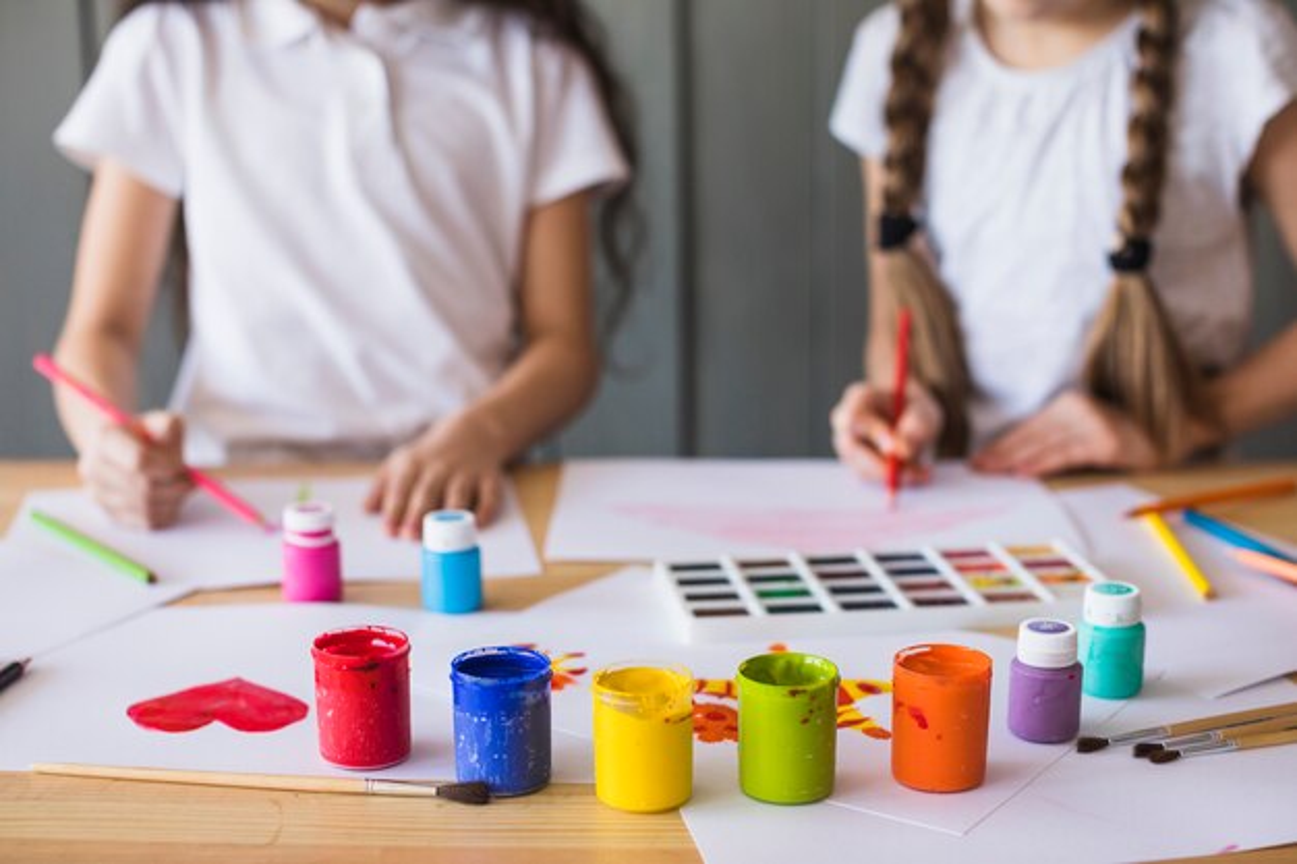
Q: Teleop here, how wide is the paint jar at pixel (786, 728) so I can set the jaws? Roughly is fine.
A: 37 mm
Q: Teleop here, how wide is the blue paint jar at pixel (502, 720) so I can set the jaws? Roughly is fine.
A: 36 mm
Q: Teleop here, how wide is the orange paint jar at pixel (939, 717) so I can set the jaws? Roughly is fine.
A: 38 mm
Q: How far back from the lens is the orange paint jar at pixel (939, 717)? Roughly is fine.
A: 876 mm
